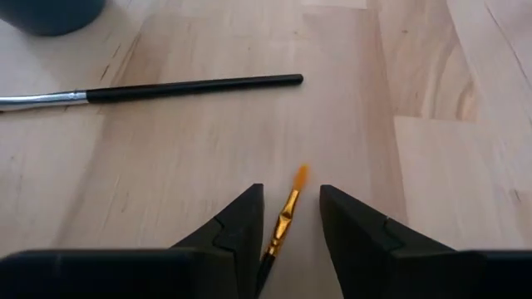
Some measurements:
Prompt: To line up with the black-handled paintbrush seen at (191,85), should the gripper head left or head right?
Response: left

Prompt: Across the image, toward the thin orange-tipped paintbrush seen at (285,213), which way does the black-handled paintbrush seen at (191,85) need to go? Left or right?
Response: right

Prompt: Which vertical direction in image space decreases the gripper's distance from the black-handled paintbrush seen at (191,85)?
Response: up

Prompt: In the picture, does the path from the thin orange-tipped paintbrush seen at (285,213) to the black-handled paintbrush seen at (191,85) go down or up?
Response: up

